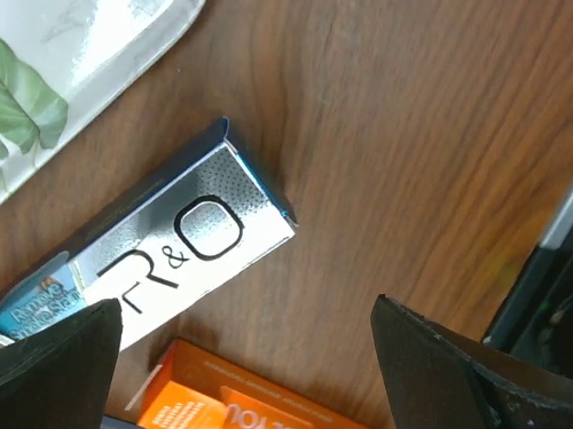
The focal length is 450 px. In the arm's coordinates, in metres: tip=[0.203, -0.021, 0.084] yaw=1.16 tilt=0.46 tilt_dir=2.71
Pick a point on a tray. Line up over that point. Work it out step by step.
Tray: pixel (48, 42)
Where the gripper would land: (246, 262)
Gap right in the image ≈ -0.077 m
Gap up in the image ≈ 0.082 m
Image right, in the arm's axes = (cos(yaw), sin(yaw)) = (cos(1.16), sin(1.16)) = (0.399, 0.917)
Image up, in the arm's axes = (-sin(yaw), cos(yaw)) = (-0.917, 0.399)
Move = gap right × image right + gap up × image up = -0.077 × (0.399, 0.917) + 0.082 × (-0.917, 0.399) = (-0.106, -0.038) m
Target = tip + move = (0.203, -0.021) + (-0.106, -0.038) = (0.097, -0.059) m
Distance to move = √((-0.106)² + (-0.038)²) = 0.113 m
Lined up to begin with (within 0.02 m)? 0.113 ≥ 0.02, so no
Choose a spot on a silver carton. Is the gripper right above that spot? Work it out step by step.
Silver carton: pixel (174, 249)
Where the gripper would land: (246, 262)
Gap right in the image ≈ -0.028 m
Gap up in the image ≈ 0.006 m
Image right, in the arm's axes = (cos(yaw), sin(yaw)) = (cos(1.16), sin(1.16)) = (0.399, 0.917)
Image up, in the arm's axes = (-sin(yaw), cos(yaw)) = (-0.917, 0.399)
Move = gap right × image right + gap up × image up = -0.028 × (0.399, 0.917) + 0.006 × (-0.917, 0.399) = (-0.017, -0.023) m
Target = tip + move = (0.203, -0.021) + (-0.017, -0.023) = (0.186, -0.044) m
Distance to move = √((-0.017)² + (-0.023)²) = 0.029 m
Lined up (within 0.02 m)? 0.029 ≥ 0.02, so no
